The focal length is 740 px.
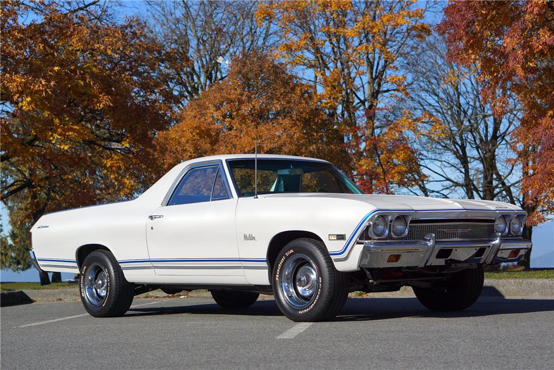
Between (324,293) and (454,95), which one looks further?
(454,95)

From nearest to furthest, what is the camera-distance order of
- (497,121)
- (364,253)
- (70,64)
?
(364,253) < (70,64) < (497,121)

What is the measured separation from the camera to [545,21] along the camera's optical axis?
14.5 meters

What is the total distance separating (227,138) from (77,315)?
12.1 metres

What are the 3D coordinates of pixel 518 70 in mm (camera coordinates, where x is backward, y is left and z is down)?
(-14516, -4716, -2242)

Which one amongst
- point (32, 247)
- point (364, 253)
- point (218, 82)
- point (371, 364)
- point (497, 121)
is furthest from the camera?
point (497, 121)

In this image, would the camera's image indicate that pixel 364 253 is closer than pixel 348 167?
Yes

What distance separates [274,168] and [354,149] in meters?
15.3

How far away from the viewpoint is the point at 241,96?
22188 millimetres

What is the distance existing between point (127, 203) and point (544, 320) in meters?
4.83

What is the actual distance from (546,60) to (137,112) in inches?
431

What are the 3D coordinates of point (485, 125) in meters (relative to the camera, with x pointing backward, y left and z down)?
(-29.53, -8.29, -2.36)

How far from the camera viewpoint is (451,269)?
7324mm

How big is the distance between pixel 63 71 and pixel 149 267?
11.3 metres

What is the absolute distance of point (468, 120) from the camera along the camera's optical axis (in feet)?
98.5

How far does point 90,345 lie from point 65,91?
1413 cm

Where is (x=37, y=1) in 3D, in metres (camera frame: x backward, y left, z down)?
(-19.25, 6.21, -4.75)

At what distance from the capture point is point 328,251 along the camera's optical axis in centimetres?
668

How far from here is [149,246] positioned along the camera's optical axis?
8383 millimetres

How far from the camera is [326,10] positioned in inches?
1138

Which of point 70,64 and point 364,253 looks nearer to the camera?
point 364,253

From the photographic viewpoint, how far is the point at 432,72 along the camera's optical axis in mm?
31000

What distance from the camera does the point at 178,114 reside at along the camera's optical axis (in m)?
22.0
